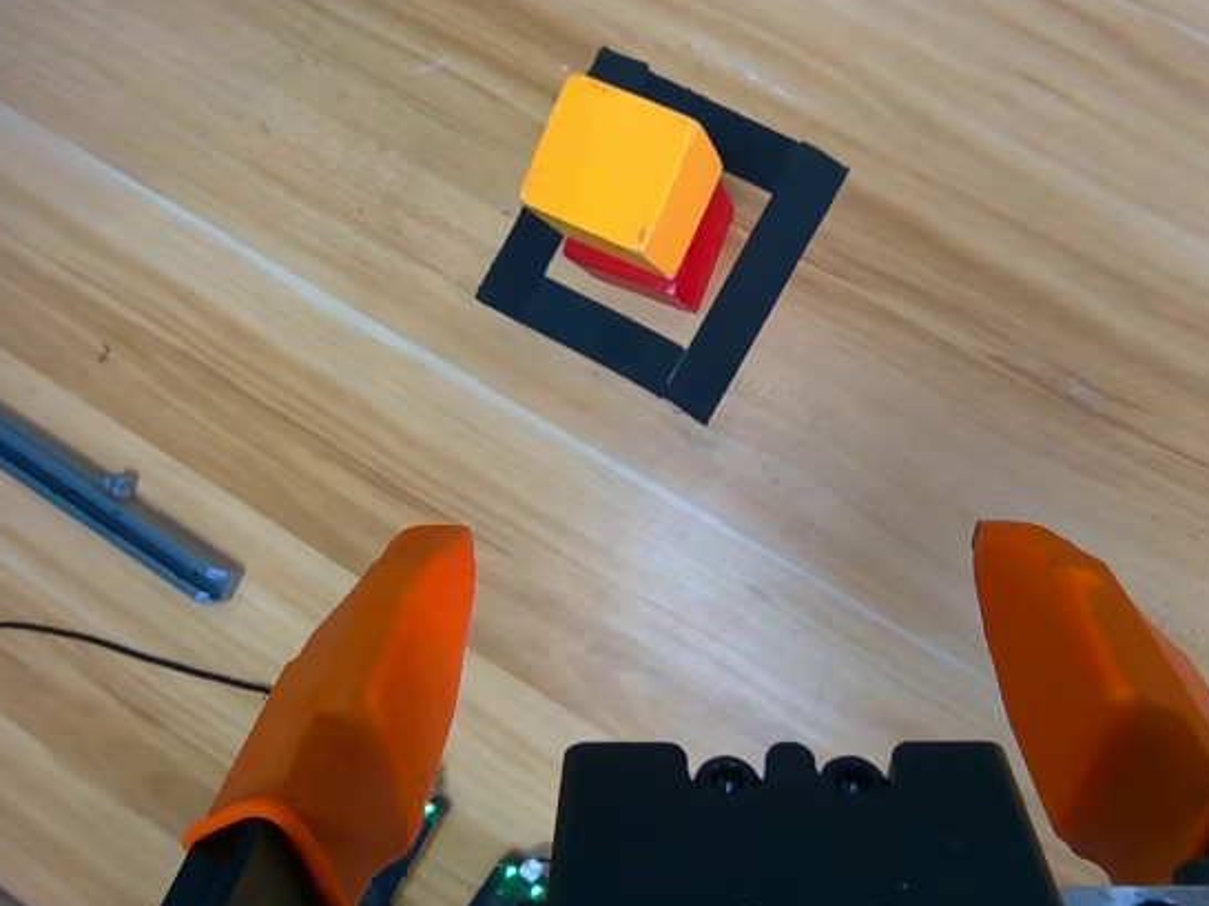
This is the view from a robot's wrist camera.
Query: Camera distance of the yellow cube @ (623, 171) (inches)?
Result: Its depth is about 9.3 in.
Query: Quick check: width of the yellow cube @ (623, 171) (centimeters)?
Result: About 5.1 cm, judging by the image.
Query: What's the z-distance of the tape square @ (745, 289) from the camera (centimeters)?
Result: About 31.0 cm.
